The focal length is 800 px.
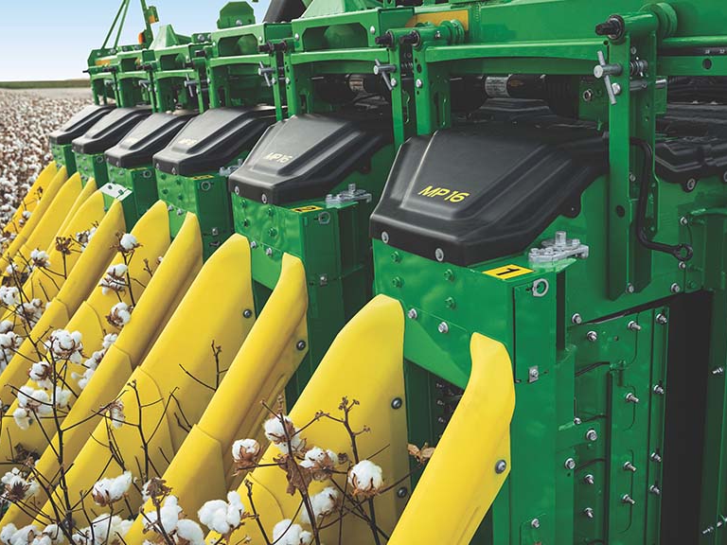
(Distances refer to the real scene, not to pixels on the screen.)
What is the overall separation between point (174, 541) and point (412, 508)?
714mm

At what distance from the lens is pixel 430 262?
2661 mm

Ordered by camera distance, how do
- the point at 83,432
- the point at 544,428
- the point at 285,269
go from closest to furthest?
the point at 544,428 < the point at 285,269 < the point at 83,432

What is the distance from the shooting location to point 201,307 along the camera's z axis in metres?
4.12

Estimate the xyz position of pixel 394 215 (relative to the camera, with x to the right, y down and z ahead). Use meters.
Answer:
(0.11, -0.20, 2.84)

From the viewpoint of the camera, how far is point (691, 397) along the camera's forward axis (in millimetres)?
3170

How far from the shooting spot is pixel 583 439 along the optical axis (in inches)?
116

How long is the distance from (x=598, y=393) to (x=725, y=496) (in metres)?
0.81

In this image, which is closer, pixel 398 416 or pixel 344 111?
pixel 398 416

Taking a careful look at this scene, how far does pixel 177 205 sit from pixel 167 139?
1146 mm

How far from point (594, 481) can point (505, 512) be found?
1.87ft

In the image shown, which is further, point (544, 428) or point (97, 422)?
point (97, 422)

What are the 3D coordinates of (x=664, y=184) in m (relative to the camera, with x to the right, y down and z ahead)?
(1.01, -0.30, 2.71)

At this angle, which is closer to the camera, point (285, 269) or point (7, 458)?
point (285, 269)

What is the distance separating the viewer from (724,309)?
2.97 metres

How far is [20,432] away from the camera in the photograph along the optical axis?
4729mm

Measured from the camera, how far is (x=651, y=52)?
2496mm

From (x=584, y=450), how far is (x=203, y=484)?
1643 mm

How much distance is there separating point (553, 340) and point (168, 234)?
3422 mm

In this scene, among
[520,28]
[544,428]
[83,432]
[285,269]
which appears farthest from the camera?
[83,432]

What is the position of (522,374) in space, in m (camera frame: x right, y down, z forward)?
(0.49, 0.31, 2.46)

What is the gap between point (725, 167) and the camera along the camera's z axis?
2.85 metres

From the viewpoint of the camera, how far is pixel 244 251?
4091 millimetres
